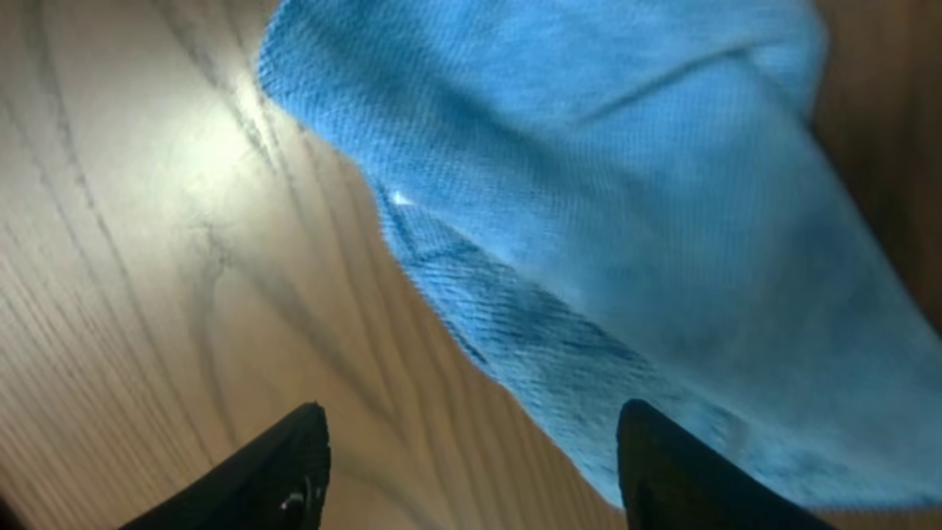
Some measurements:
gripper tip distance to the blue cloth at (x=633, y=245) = 88 mm
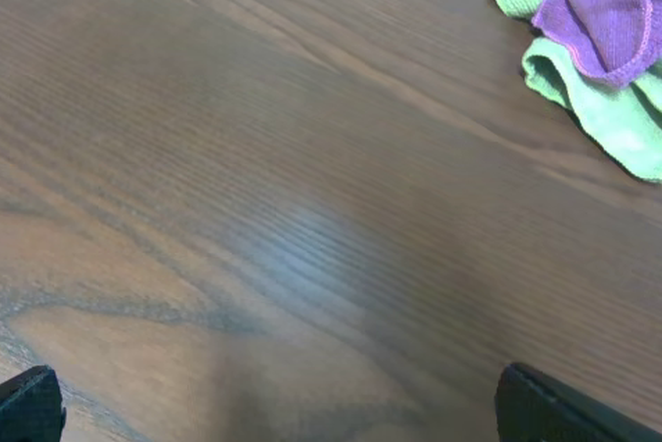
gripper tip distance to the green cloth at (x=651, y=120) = 368 mm
